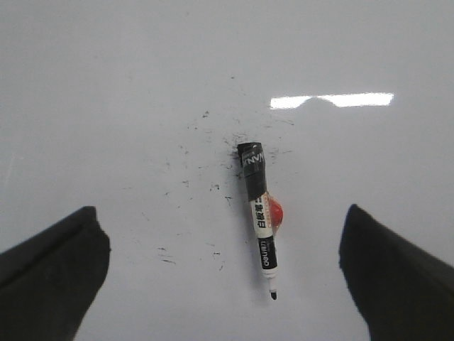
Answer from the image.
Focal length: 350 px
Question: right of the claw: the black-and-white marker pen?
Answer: yes

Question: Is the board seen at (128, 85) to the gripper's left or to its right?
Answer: left

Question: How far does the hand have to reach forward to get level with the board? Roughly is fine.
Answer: 23 centimeters

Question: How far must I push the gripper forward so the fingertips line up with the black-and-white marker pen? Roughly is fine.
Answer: 16 centimeters

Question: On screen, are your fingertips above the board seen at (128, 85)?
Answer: no

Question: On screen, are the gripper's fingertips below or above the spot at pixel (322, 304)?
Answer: above

